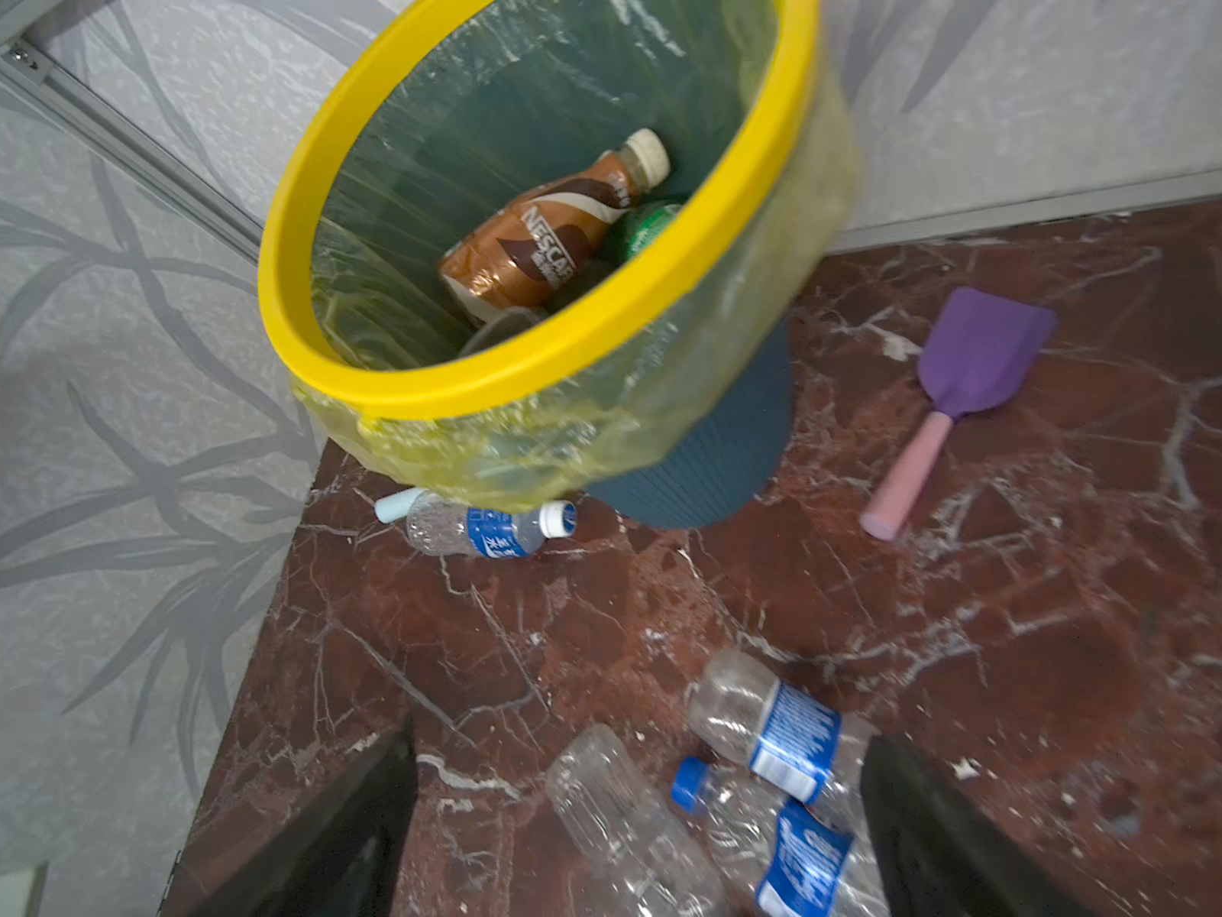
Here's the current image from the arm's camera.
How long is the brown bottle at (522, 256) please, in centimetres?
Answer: 16.5 centimetres.
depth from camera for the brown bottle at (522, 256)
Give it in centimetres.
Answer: 32.7 centimetres.
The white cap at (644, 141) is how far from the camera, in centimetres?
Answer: 34.2 centimetres.
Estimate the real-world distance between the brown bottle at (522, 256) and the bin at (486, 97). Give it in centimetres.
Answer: 9.6 centimetres.
